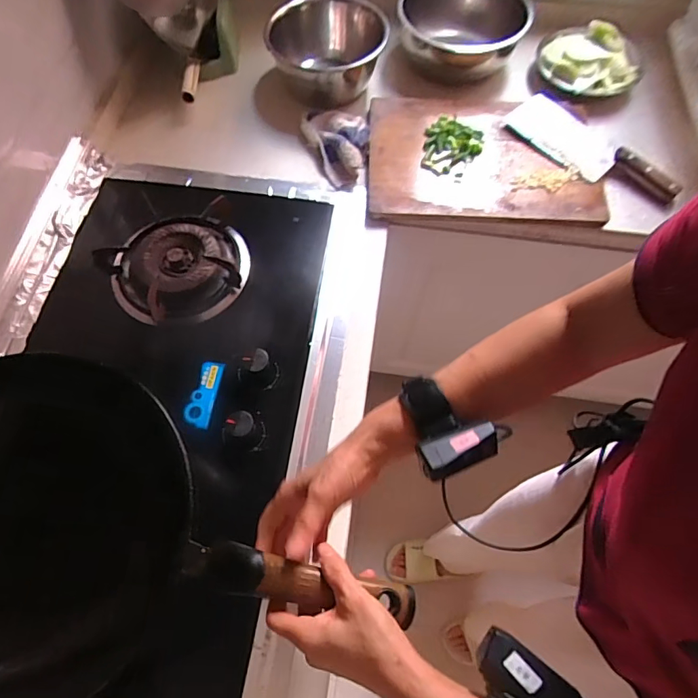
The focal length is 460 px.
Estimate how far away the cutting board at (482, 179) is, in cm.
78.8
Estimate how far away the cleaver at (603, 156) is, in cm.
77.1
